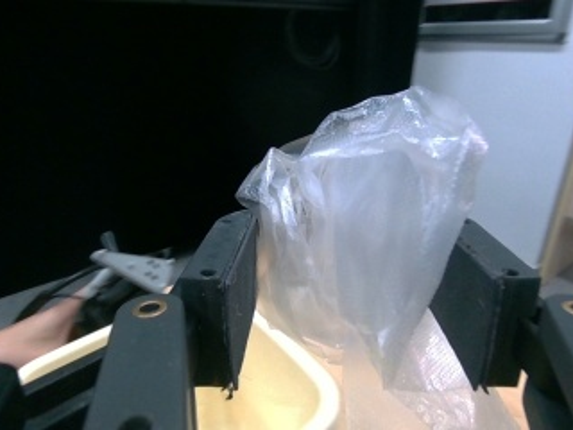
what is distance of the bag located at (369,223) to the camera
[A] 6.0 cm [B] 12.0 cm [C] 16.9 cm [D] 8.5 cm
[D]

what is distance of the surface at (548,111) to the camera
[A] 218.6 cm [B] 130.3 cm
[B]

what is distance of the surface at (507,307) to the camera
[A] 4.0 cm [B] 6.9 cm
[B]

